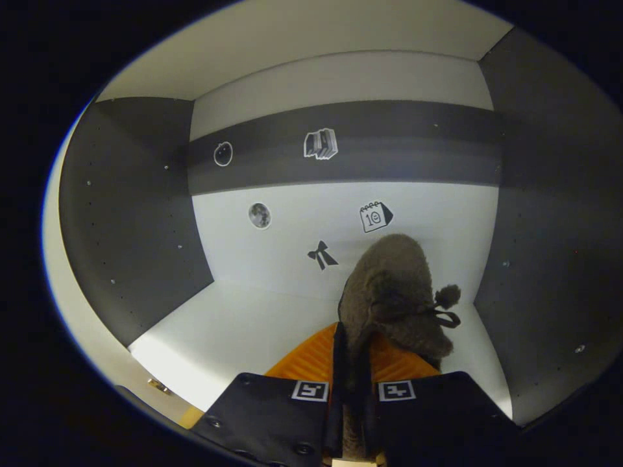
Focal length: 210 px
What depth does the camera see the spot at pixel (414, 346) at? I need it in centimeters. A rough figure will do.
About 9 cm from the camera.

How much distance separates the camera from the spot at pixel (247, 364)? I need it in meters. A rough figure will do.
0.18 m from the camera.

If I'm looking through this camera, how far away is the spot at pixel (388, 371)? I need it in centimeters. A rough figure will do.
7 cm from the camera.

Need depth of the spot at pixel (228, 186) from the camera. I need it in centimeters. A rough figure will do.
Approximately 31 cm.

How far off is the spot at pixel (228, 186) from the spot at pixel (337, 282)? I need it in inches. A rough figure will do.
The distance is about 10 in.

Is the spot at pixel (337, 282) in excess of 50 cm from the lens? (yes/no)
no

